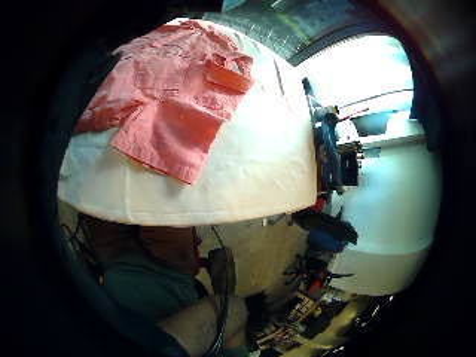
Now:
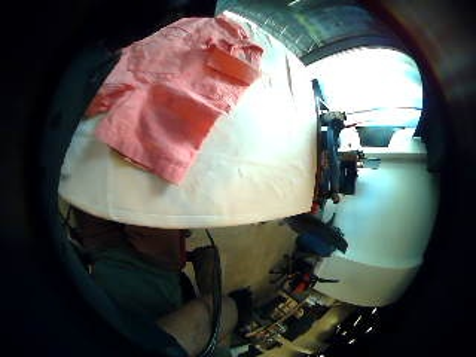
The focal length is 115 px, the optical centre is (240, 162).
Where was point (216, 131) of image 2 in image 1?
[221, 136]
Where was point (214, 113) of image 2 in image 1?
[218, 121]
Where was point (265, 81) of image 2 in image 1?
[258, 87]
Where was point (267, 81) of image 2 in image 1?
[259, 87]
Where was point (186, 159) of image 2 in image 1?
[198, 162]
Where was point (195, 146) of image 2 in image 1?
[204, 150]
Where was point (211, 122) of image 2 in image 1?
[216, 129]
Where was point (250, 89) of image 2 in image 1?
[246, 97]
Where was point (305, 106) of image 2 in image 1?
[298, 105]
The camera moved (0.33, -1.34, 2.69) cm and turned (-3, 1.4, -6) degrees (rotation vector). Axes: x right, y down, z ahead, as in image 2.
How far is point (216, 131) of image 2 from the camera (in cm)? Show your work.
Same point in image 1: (221, 136)
Lens distortion: small
Corrected for the turn = (221, 136) rotated by (3, -1.4, 6) degrees = (221, 127)
Disparity in x = 221 − 216 = 5 px, too small to triangulate
Depth by eye ≈ 19.2 cm
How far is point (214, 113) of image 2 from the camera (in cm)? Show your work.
Same point in image 1: (218, 121)
Lens distortion: small
Corrected for the turn = (218, 121) rotated by (3, -1.4, 6) degrees = (219, 112)
Disparity in x = 219 − 214 = 5 px, too small to triangulate
Depth by eye ≈ 18.3 cm
